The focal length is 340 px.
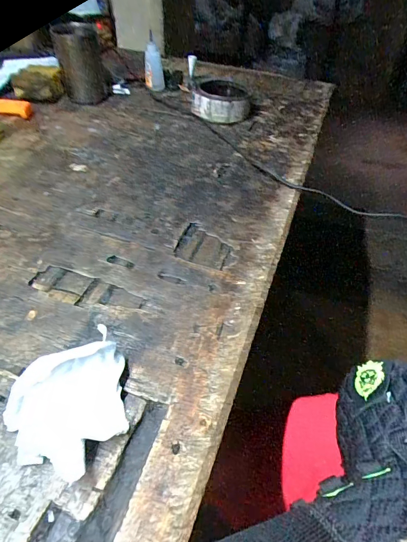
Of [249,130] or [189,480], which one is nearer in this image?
[189,480]

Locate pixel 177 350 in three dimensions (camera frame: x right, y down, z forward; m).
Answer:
(-0.022, 0.068, 0.293)

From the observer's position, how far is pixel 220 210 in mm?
427

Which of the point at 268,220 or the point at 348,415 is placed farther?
the point at 268,220

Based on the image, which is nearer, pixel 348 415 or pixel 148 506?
pixel 148 506

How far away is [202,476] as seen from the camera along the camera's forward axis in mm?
229

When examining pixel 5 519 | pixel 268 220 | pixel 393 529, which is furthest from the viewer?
pixel 268 220

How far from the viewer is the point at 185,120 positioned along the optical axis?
1.961ft

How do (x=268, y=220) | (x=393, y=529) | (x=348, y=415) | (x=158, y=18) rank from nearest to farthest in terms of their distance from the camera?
(x=393, y=529), (x=348, y=415), (x=268, y=220), (x=158, y=18)

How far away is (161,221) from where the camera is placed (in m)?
0.41

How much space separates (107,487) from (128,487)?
1.4 centimetres

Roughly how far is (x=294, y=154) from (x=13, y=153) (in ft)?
1.38

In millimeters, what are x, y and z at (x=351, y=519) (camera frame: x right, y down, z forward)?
(67, 112, 154)

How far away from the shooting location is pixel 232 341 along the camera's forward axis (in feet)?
0.99

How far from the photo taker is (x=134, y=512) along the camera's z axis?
21.3 centimetres

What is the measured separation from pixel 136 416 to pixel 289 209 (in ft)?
1.00

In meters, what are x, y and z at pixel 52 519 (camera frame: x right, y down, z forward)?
(-0.093, 0.152, 0.210)

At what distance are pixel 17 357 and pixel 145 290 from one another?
0.12 meters

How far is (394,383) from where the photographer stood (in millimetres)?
242

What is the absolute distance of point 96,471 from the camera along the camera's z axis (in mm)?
227

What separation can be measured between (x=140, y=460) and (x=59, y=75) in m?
0.66

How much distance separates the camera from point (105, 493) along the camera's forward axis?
0.22 m

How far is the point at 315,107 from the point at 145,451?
66.2 cm
